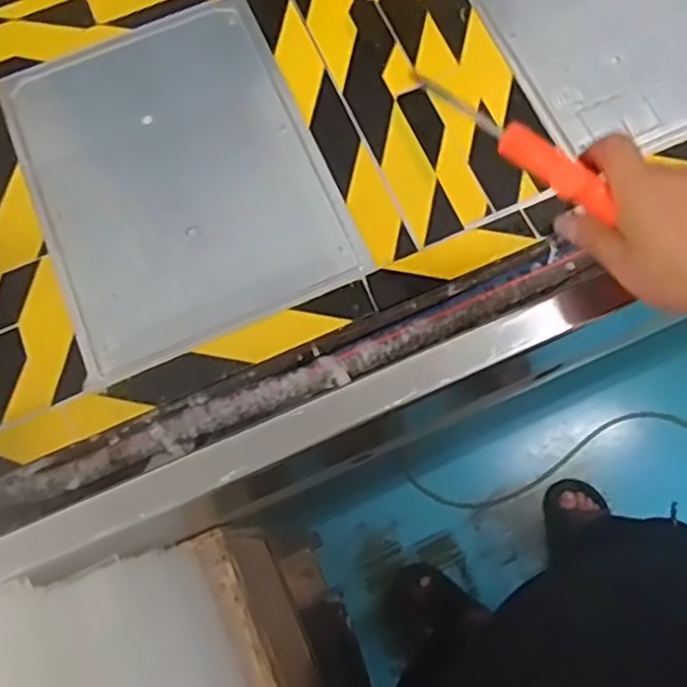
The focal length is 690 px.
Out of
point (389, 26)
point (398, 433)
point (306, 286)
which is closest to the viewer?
point (306, 286)

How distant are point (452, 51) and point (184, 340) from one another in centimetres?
33.9

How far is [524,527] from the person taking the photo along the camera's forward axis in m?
1.29

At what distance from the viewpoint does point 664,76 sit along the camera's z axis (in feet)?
1.87

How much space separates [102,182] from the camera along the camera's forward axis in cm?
57.8

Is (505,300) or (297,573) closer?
(505,300)

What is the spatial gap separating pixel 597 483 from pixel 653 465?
4.25 inches

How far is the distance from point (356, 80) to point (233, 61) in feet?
0.36

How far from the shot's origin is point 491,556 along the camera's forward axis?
1.27 m

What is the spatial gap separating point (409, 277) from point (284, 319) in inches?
4.16

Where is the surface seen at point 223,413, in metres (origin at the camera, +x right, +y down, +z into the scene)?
(-0.093, 0.054, 0.547)

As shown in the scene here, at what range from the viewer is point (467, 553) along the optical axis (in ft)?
4.16

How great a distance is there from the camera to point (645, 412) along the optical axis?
1.30m

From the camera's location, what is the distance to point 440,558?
1.26 m

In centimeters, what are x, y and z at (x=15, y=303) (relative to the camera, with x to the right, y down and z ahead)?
(-26.1, -3.3, 56.0)

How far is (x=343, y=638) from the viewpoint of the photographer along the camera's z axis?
1.02 meters

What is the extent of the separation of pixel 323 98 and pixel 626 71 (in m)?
0.26

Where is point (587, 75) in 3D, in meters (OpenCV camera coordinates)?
(0.210, -0.231, 0.577)

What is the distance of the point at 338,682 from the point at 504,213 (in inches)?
28.64

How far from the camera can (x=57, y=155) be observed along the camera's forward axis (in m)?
0.59

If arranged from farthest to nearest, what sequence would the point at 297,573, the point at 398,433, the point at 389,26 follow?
1. the point at 398,433
2. the point at 297,573
3. the point at 389,26

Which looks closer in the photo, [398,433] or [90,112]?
[90,112]

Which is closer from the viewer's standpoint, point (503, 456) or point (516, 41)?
point (516, 41)
